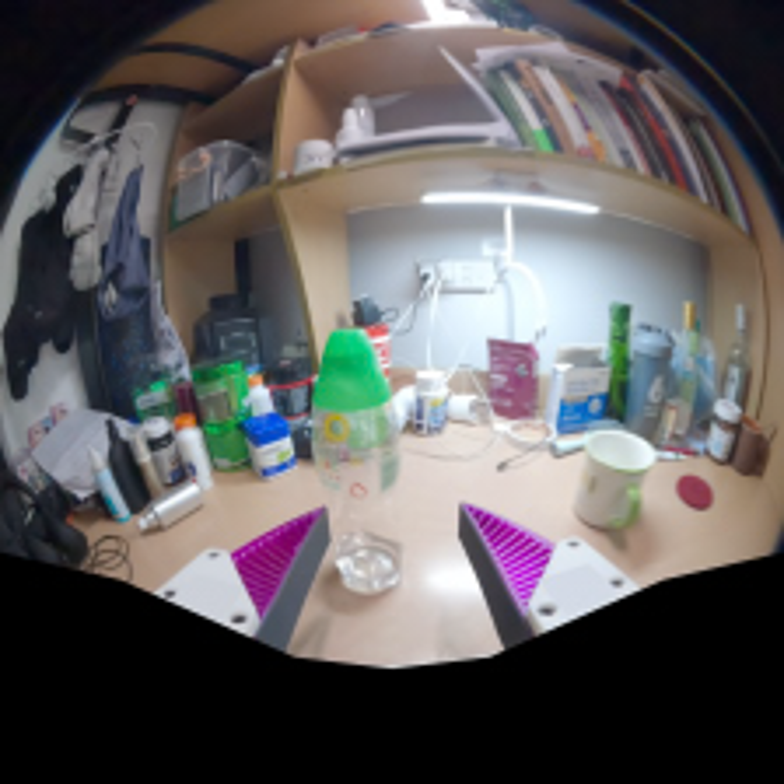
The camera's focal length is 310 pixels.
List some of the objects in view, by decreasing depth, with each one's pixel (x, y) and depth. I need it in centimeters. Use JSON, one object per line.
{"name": "blue and white box", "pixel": [575, 393], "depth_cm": 48.1}
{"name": "gray water bottle", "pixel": [642, 334], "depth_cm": 39.1}
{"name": "white mug", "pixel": [313, 155], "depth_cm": 35.2}
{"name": "silver cylindrical bottle", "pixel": [180, 502], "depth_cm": 30.7}
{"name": "white mug", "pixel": [617, 467], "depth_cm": 24.7}

